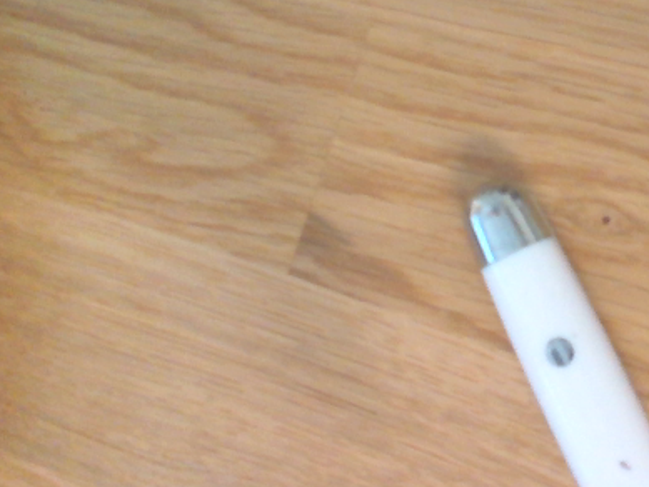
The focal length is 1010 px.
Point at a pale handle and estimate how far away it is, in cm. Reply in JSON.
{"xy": [604, 431], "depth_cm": 17.9}
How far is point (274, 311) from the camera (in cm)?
20.1
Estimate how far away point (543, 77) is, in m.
0.199
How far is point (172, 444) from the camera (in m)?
0.200
